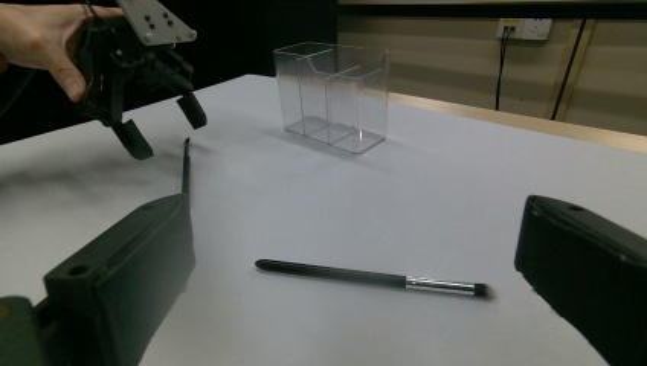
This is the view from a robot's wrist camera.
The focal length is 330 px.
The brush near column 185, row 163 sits 36 cm from the camera.
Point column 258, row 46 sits 108 cm from the camera.
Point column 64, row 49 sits 30 cm from the camera.
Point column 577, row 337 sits 17 cm from the camera.
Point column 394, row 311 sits 19 cm from the camera.
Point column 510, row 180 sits 30 cm from the camera.
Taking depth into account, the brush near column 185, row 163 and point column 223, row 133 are 10 cm apart.
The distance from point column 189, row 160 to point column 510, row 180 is 34 cm.
